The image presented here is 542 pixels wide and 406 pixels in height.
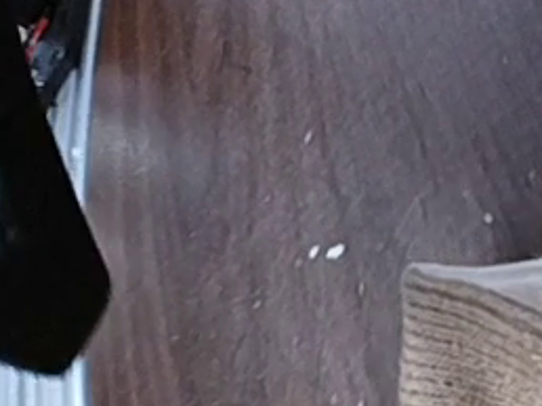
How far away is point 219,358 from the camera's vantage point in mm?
168

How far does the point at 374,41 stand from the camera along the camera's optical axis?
153mm

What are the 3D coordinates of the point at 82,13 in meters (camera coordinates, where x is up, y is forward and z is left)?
(0.101, 0.376, 0.106)

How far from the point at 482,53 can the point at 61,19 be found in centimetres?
31.5

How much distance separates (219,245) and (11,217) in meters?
0.106

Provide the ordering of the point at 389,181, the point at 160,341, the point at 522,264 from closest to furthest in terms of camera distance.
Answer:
1. the point at 522,264
2. the point at 389,181
3. the point at 160,341

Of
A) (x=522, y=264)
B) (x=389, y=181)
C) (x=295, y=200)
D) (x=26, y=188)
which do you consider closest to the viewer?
(x=26, y=188)

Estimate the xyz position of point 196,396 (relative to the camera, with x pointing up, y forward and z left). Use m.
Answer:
(-0.047, 0.172, 0.020)

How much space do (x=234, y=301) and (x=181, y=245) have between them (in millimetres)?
36

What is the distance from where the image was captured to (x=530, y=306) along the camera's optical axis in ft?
0.324

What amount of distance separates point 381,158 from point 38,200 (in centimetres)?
7.8

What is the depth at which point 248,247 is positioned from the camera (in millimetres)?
171

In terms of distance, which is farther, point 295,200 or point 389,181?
point 295,200

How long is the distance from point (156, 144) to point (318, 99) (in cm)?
8.8

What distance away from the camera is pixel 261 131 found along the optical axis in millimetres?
181

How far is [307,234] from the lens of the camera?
5.99 inches

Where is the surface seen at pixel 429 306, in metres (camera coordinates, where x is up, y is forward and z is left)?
(-0.017, 0.113, -0.026)

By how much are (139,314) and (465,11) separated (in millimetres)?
132

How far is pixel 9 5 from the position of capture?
7.6 centimetres

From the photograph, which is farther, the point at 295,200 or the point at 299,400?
the point at 295,200

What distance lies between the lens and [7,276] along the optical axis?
76 mm

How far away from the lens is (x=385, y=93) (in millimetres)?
144
